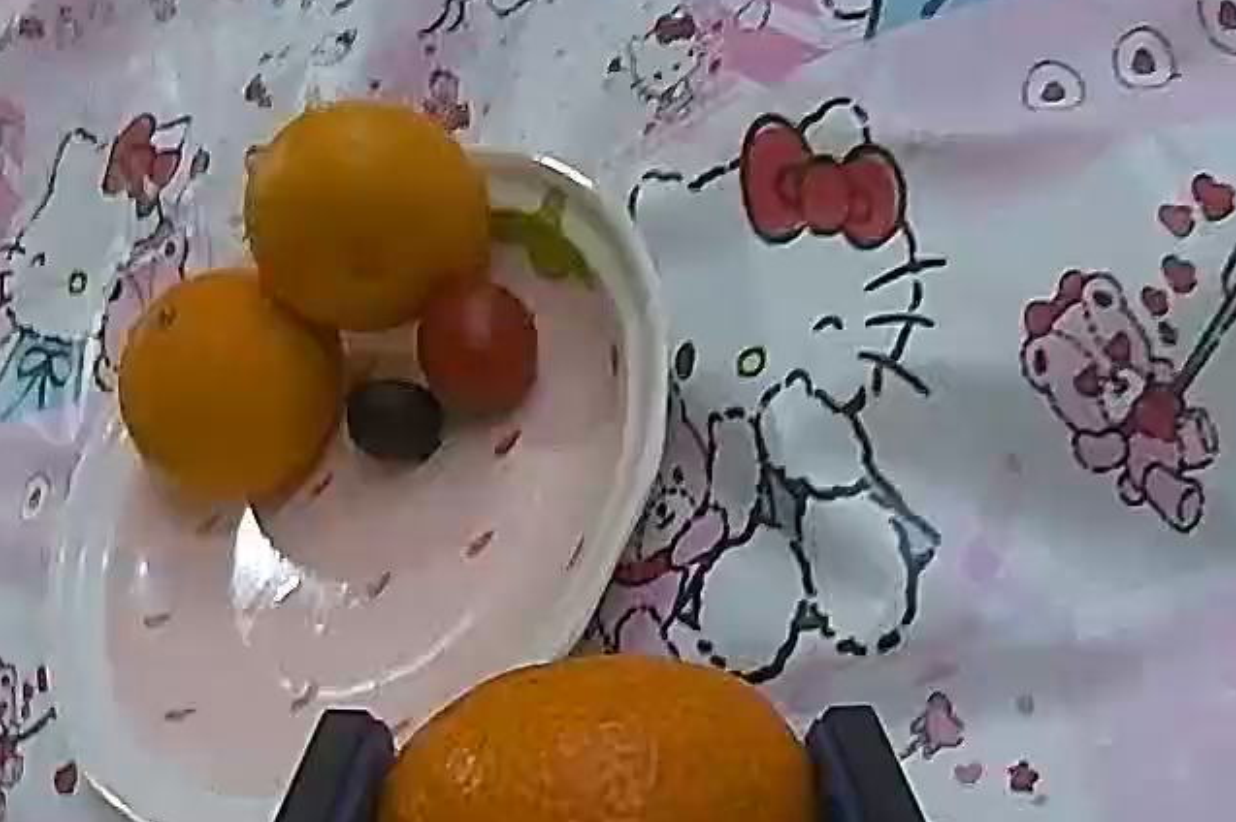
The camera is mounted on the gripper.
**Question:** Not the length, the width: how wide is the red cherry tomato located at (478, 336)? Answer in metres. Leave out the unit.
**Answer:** 0.030

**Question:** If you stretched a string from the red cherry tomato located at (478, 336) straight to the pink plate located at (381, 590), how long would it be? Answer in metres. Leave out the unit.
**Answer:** 0.068

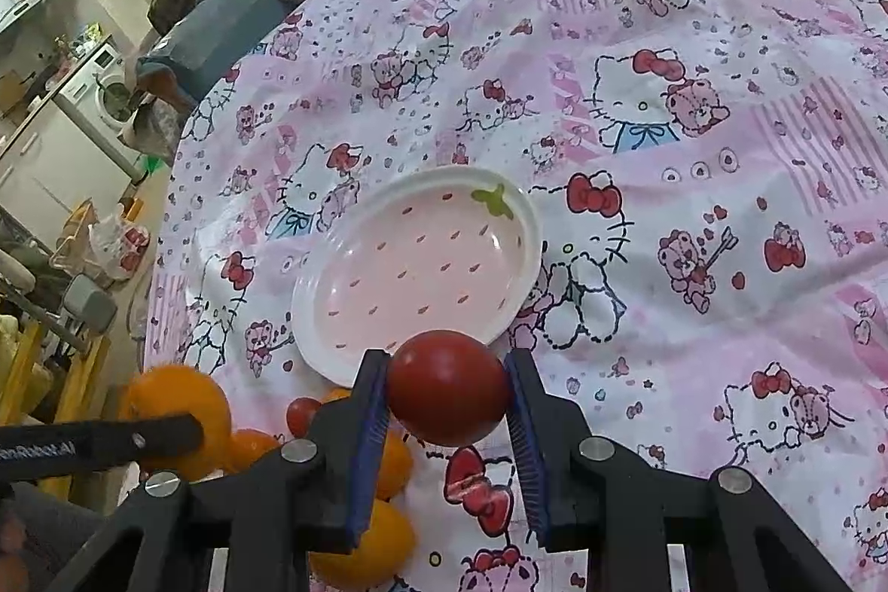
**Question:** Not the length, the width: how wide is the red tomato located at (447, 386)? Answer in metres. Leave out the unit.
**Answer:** 0.029

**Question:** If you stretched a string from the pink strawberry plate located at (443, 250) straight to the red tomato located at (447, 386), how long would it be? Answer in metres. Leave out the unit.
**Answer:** 0.270

